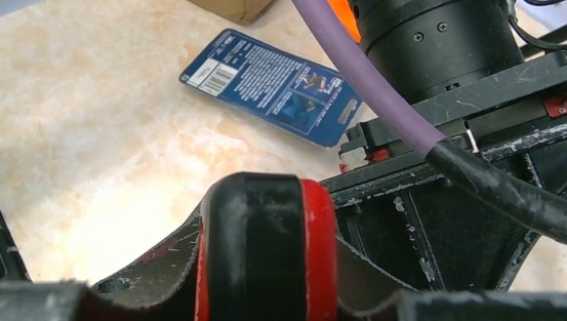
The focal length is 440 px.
Between the red-and-black cutter at column 266, row 273 and the surface at column 265, row 5, the lens is nearest to the red-and-black cutter at column 266, row 273.
Between the surface at column 166, row 170 and the surface at column 138, row 31, the lens is nearest to the surface at column 166, row 170.
Between the surface at column 521, row 57 and the surface at column 91, row 17, the lens is nearest to the surface at column 521, row 57.
